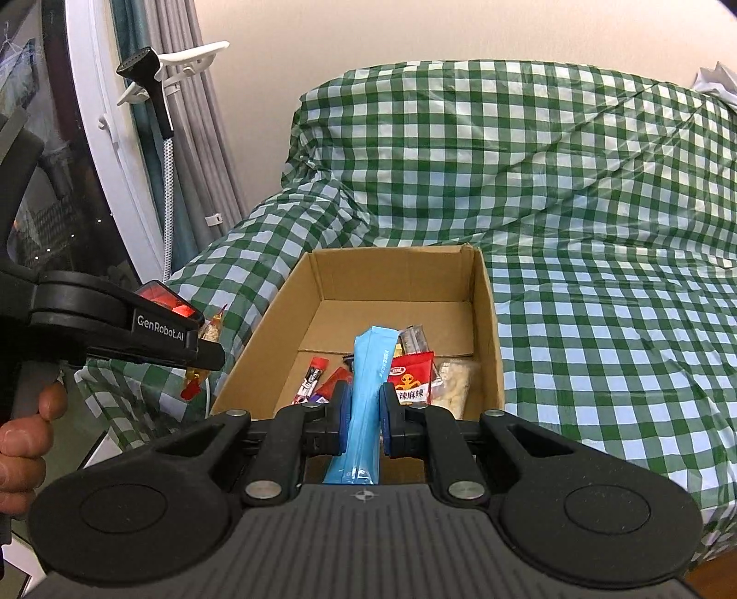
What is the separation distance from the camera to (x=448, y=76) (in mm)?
628

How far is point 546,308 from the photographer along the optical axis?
54.7cm

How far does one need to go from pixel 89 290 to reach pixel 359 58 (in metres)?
0.958

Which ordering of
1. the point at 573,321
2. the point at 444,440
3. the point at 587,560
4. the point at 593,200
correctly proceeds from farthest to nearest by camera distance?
the point at 593,200
the point at 573,321
the point at 444,440
the point at 587,560

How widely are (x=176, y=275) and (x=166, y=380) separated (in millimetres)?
216

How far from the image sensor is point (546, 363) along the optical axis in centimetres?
45.5

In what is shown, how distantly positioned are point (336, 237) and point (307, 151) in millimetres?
283

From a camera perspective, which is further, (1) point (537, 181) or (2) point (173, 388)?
(1) point (537, 181)

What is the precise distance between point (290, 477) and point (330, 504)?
1.2cm

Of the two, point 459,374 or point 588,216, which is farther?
point 588,216

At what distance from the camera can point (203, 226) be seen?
0.906m

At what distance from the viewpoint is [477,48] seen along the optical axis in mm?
660

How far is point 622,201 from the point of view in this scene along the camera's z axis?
59.5 cm

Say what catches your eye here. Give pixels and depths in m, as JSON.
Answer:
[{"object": "blue sachet", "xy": [368, 401], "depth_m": 0.135}]

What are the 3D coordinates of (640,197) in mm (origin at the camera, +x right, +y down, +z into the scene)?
(631, -256, 575)

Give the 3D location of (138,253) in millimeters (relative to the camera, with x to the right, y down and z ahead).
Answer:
(-791, -191, 1000)

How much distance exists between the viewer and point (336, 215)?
730 millimetres

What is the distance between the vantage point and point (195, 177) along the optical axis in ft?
2.738
